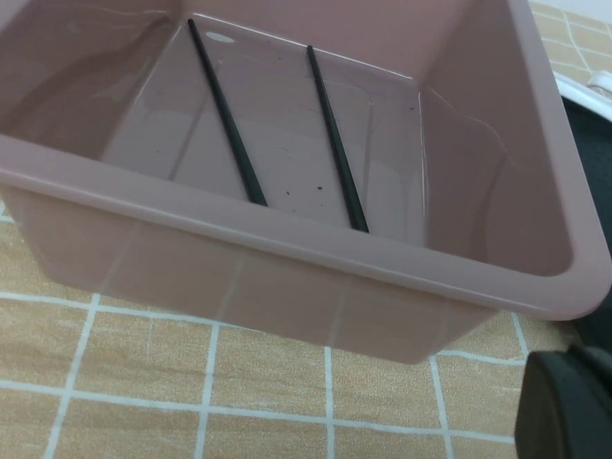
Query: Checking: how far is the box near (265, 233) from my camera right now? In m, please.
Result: 0.176 m or so.
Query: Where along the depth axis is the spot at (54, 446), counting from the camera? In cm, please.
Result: Around 20.6 cm.
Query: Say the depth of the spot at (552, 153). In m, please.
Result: About 0.243 m from the camera.
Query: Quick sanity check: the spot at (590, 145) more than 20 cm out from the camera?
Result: yes
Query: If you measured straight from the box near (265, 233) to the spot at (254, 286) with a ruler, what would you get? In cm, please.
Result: Looks like 4.4 cm.
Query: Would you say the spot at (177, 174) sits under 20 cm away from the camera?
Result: no
